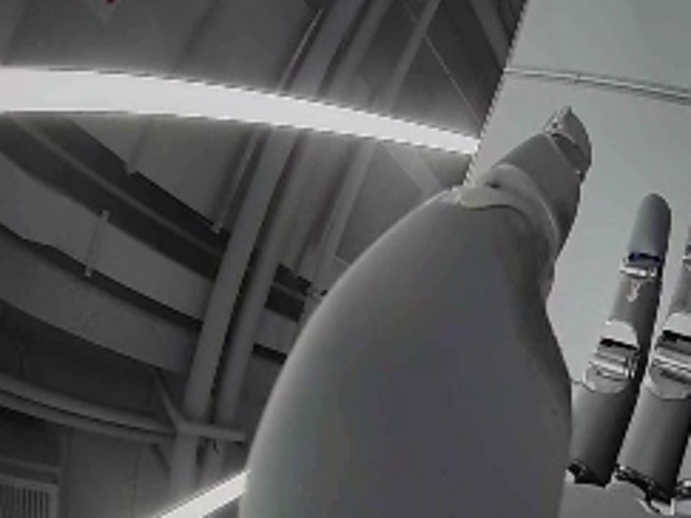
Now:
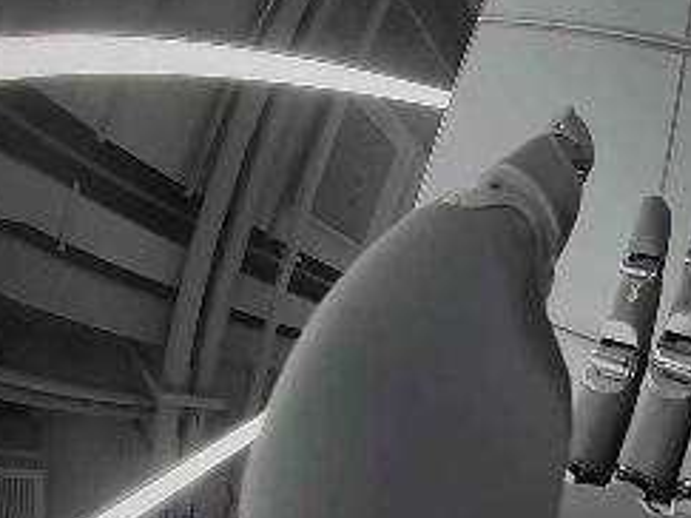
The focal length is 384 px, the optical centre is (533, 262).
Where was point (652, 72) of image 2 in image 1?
[677, 127]
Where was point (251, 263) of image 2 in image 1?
[276, 299]
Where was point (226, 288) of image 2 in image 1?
[250, 323]
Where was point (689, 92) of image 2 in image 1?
out of view
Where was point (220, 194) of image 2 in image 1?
[247, 231]
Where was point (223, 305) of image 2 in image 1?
[246, 339]
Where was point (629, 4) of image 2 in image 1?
[655, 57]
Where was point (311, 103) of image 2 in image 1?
[338, 147]
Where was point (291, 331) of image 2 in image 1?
hidden
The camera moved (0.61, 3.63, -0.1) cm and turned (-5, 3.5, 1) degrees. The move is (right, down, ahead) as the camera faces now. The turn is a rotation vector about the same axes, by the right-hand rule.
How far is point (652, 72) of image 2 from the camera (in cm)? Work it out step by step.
Match in image 1: (677, 127)
Lens distortion: too large to triangulate
Depth by eye: about 118.6 cm
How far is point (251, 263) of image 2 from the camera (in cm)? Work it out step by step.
Match in image 1: (276, 299)
Lens distortion: too large to triangulate
Depth by eye: about 204.1 cm
